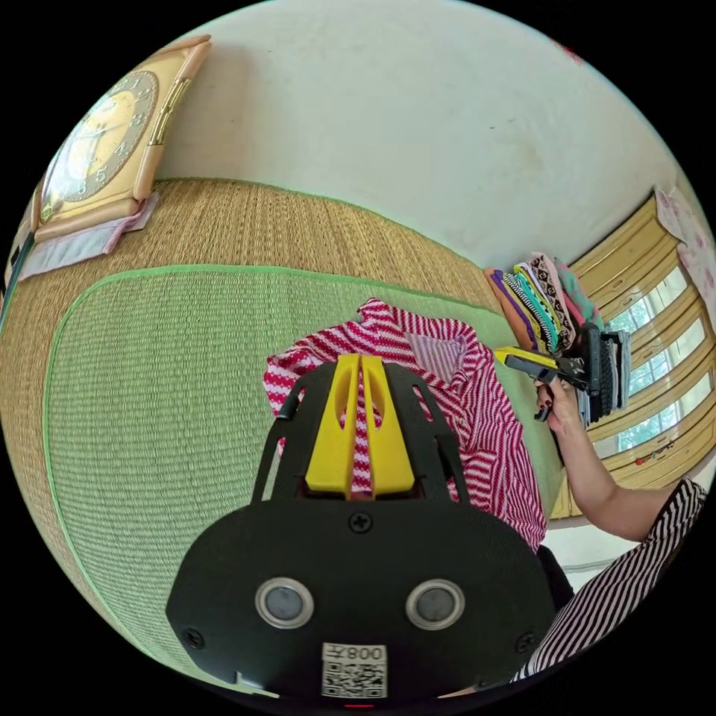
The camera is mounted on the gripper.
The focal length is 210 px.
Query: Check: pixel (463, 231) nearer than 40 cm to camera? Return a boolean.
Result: False
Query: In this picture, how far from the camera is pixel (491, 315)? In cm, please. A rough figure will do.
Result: I'd estimate 58 cm.
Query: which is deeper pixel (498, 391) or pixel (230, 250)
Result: Pixel (498, 391) is further away.
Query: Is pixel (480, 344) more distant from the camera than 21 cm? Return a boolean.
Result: True
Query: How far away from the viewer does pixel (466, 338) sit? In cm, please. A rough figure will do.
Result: About 38 cm from the camera.
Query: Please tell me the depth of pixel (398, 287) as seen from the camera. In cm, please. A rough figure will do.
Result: Roughly 36 cm from the viewpoint.
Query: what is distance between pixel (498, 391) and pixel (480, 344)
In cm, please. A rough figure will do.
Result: 11 cm
